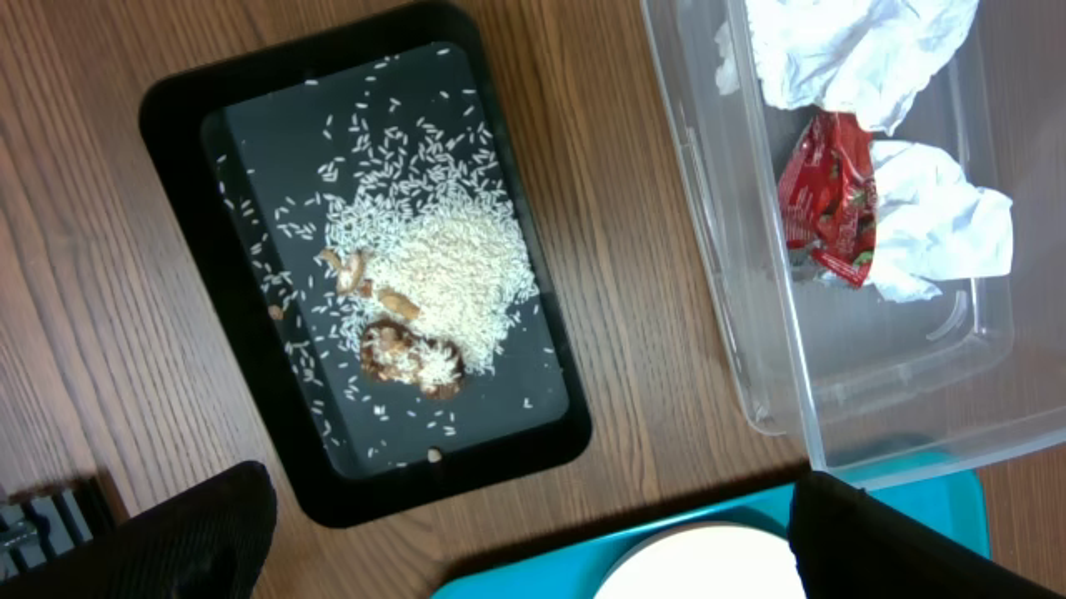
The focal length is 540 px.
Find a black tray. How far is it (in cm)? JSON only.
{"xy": [169, 117], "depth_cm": 29.0}
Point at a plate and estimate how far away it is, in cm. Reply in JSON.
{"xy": [700, 573], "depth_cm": 38.9}
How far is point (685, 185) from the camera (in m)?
0.341
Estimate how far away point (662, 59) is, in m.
0.323
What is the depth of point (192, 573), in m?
0.074
